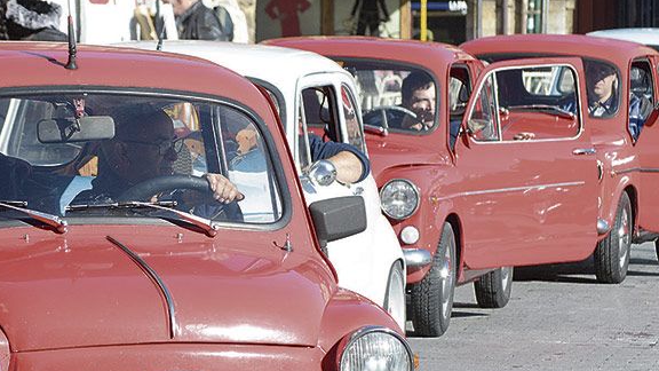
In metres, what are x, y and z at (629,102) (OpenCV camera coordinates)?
(2.11, -0.58, 16.31)

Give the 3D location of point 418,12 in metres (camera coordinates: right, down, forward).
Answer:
(1.59, -3.12, 41.74)

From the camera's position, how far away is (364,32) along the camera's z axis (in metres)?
41.8

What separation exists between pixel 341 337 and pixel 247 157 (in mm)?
1115

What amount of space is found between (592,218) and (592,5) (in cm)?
2757

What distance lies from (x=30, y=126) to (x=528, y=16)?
31.2 meters

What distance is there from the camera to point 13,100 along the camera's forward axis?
685 centimetres

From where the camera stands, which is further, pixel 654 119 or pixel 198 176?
pixel 654 119

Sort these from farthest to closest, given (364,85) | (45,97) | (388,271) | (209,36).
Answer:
(209,36), (364,85), (388,271), (45,97)

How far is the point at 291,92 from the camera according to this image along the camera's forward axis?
10.5 metres

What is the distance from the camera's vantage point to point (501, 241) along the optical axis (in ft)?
44.4

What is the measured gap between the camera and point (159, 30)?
1858cm

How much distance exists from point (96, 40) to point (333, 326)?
42.8 ft

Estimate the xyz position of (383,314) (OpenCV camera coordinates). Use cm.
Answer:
(15, 35, 631)

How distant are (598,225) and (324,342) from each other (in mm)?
8784

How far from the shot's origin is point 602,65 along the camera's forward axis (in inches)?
637

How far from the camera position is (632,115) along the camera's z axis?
1651cm

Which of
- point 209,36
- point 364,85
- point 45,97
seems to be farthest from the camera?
point 209,36

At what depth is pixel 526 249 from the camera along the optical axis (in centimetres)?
1379

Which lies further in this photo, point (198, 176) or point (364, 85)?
point (364, 85)

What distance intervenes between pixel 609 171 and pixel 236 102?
8262 millimetres

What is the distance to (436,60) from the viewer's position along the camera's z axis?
13312 millimetres

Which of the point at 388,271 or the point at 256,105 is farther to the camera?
the point at 388,271
